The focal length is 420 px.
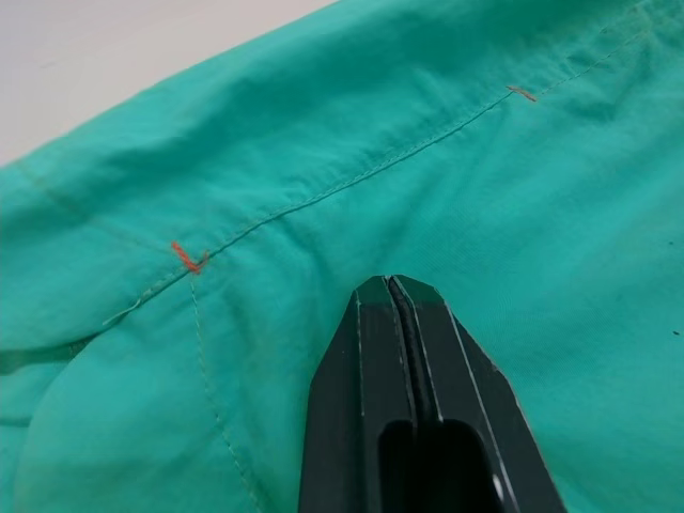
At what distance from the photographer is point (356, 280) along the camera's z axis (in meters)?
0.094

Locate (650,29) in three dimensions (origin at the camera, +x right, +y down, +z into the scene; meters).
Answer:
(0.090, -0.066, 0.121)

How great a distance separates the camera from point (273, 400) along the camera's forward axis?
81mm

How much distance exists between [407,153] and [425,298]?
45mm

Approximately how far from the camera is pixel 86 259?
3.46 inches

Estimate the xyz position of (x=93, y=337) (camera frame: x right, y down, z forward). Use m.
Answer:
(-0.050, 0.017, 0.084)

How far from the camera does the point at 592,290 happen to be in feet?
0.314

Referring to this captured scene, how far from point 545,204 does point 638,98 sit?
46 mm

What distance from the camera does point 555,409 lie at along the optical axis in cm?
8.6

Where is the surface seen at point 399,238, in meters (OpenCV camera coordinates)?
(0.014, -0.004, 0.099)

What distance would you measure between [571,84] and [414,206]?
0.060m

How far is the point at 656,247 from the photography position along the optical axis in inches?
3.90

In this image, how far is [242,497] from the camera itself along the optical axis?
7.4 centimetres

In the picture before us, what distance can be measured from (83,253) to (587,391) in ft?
0.361

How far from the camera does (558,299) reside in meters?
0.095

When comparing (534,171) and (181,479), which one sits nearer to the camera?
(181,479)

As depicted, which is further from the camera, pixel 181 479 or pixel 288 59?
pixel 288 59

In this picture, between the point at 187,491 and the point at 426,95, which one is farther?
the point at 426,95

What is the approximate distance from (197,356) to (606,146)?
0.113 m

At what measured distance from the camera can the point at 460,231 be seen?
0.332 feet
